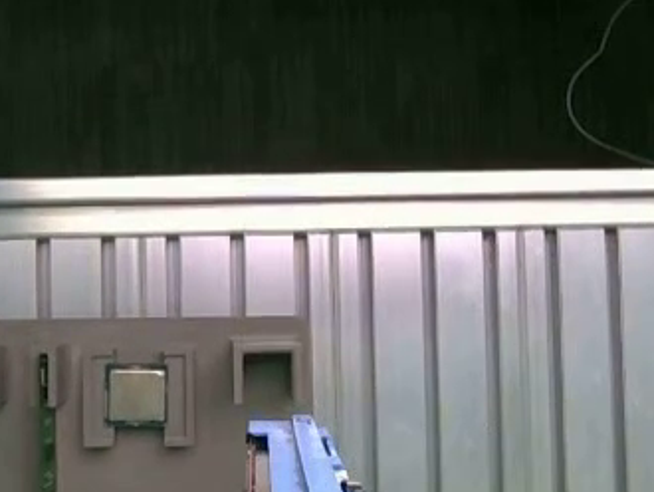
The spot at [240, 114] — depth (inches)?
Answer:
Approx. 51.4 in
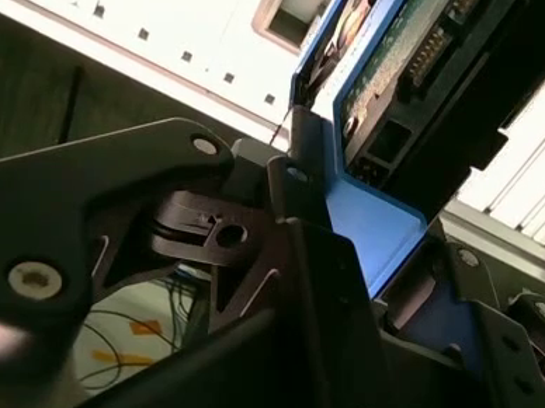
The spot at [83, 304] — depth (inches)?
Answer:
Approx. 2.9 in
